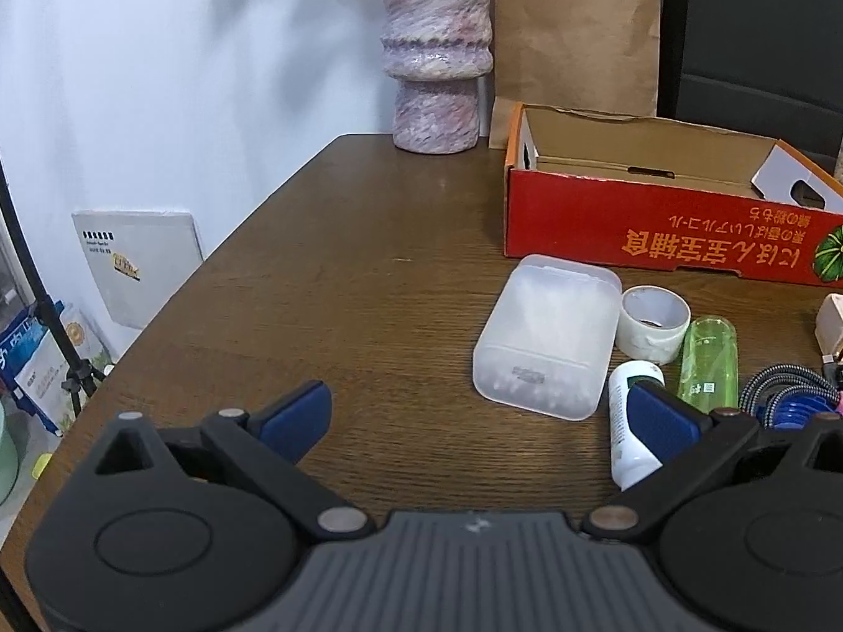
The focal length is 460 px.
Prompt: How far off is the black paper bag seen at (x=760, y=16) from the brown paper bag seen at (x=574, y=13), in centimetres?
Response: approximately 22.9 centimetres

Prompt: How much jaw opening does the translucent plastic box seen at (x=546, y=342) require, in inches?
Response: approximately 2.4 inches

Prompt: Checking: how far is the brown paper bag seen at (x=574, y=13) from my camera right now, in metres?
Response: approximately 0.484 metres

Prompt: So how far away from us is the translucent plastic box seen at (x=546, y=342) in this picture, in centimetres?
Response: approximately 21.3 centimetres

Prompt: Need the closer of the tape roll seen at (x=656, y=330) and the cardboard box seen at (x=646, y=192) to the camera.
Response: the tape roll

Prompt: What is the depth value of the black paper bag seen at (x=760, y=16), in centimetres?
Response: approximately 40.9 centimetres

